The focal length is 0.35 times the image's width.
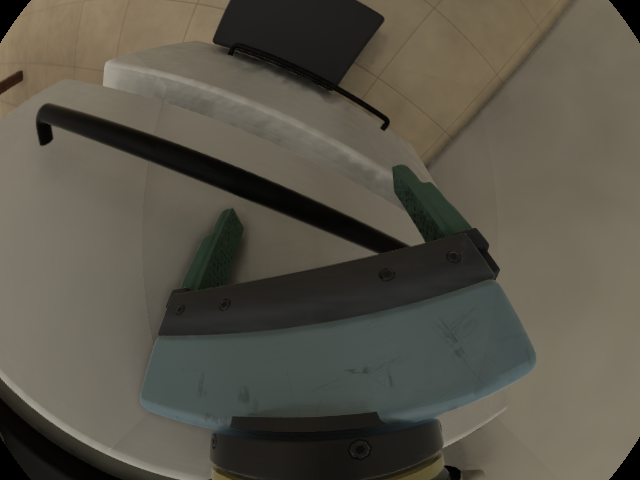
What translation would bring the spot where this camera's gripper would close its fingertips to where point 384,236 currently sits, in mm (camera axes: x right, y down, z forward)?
(49, 26, 1)

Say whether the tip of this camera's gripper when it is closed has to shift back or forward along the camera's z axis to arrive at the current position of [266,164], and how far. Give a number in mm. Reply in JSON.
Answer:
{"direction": "forward", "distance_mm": 82}

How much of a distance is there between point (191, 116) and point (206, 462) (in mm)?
323

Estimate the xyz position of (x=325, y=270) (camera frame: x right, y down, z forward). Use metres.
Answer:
(0.002, 0.009, 0.067)

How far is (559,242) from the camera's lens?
1.056 ft

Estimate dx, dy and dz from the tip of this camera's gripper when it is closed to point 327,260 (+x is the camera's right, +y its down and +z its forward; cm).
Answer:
(1.2, 4.6, 4.6)

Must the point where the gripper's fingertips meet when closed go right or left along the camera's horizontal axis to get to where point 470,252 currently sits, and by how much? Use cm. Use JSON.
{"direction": "right", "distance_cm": 4.9}

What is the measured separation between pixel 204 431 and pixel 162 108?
0.32 meters

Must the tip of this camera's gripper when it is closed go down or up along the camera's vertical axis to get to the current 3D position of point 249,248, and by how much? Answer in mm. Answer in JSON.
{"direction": "down", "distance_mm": 35}

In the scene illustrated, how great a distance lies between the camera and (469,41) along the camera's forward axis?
0.46 meters

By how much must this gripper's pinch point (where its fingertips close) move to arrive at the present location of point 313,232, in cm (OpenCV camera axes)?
(-0.1, 2.1, 5.8)

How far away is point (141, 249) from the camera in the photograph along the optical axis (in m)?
0.12

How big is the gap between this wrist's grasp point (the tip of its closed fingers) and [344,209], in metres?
0.11

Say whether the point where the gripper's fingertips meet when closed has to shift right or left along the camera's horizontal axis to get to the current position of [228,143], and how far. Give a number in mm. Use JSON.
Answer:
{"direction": "left", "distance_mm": 96}

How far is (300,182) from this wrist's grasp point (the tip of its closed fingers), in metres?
0.10

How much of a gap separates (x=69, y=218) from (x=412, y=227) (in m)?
0.40

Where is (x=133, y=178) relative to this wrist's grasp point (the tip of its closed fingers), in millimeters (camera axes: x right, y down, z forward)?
(-148, -22, -13)

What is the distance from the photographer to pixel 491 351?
1.36 inches

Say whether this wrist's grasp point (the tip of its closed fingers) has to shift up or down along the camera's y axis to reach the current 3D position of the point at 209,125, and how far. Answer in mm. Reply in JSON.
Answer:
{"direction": "up", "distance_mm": 108}

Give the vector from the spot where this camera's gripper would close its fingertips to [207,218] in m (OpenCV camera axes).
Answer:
(-0.081, 0.012, 0.008)
